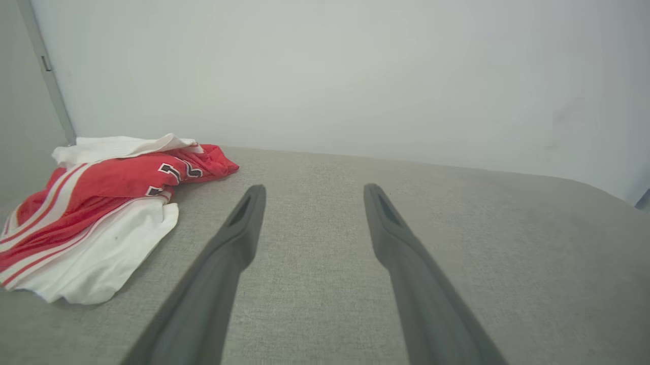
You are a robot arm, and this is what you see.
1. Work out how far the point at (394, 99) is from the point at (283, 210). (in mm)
Approximately 476 millimeters.
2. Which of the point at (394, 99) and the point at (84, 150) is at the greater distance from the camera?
The point at (394, 99).
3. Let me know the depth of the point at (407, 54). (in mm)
Approximately 595 millimeters.
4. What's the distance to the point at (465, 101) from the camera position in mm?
Approximately 656 millimeters.
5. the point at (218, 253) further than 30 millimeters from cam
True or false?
True.
